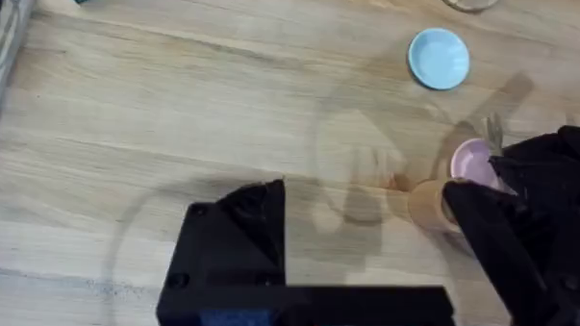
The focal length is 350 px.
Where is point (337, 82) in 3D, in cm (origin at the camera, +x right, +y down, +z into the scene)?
(5.7, -9.8, 42.4)

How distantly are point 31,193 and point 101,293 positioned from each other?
0.416ft

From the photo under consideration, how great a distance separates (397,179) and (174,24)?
0.319 meters

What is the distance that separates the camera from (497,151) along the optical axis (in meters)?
0.434

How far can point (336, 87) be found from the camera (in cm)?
42.3

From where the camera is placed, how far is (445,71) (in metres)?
0.441

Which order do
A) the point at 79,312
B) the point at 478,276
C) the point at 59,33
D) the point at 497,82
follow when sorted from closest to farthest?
1. the point at 79,312
2. the point at 59,33
3. the point at 478,276
4. the point at 497,82

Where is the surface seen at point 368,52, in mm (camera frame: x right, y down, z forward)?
(98, -137, 435)

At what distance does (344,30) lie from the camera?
1.426ft

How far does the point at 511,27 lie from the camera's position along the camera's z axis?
1.540 ft

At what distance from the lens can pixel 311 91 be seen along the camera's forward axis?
1.371 feet

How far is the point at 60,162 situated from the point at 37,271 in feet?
0.370

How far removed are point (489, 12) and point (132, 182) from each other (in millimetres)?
496

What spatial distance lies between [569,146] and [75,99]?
1.596ft

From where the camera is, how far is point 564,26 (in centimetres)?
48.2

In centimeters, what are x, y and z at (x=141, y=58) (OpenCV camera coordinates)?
(-16.8, -11.9, 39.5)

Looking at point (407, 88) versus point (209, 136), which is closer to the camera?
point (209, 136)

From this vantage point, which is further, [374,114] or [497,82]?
[497,82]

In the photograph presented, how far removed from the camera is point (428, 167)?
426mm

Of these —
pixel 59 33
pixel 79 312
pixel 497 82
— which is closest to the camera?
pixel 79 312

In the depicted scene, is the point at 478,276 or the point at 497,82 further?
the point at 497,82

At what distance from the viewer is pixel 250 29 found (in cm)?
41.8

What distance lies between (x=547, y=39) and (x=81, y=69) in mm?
588
